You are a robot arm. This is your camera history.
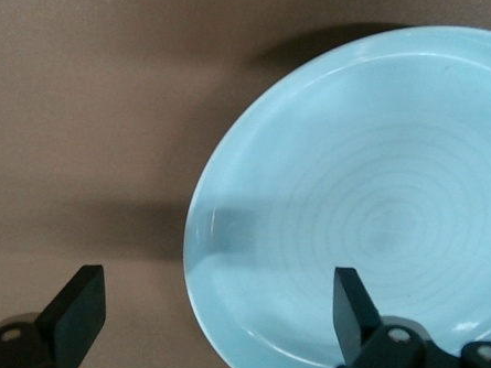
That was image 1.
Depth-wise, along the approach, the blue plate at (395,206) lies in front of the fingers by 28 mm.
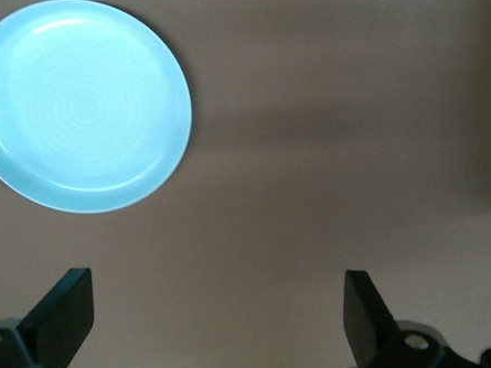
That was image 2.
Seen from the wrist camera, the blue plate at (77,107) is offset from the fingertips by 137 mm to the left.
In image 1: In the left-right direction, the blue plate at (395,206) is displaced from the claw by 77 mm to the right.
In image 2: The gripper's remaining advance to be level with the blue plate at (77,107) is 216 mm.
